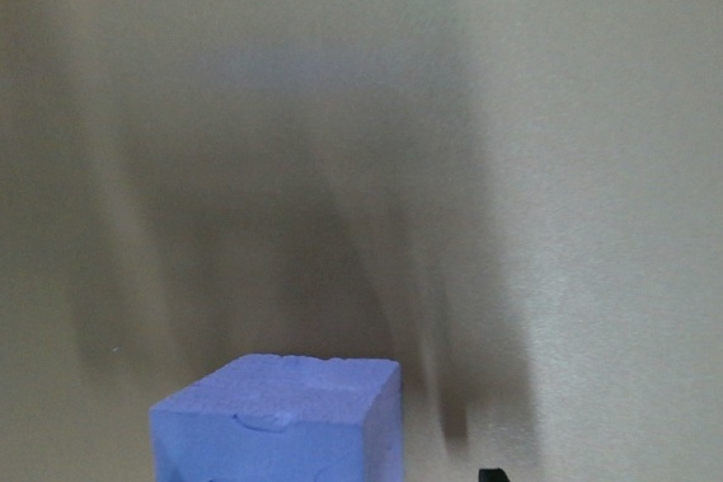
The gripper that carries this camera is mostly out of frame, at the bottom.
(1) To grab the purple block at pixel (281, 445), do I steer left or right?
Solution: To line up with the purple block at pixel (281, 445), the gripper must shift left.
